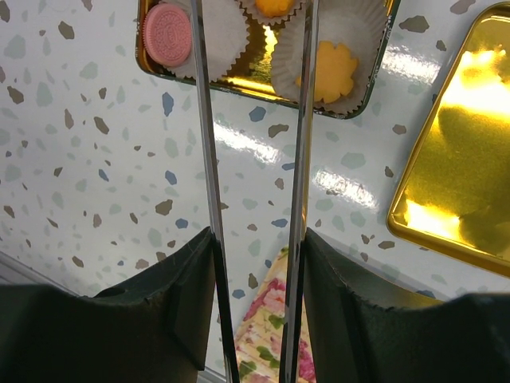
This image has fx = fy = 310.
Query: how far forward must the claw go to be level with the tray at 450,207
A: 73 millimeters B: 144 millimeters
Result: A
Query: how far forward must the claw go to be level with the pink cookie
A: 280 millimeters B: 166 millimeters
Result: B
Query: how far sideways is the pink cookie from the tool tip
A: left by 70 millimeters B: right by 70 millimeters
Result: A
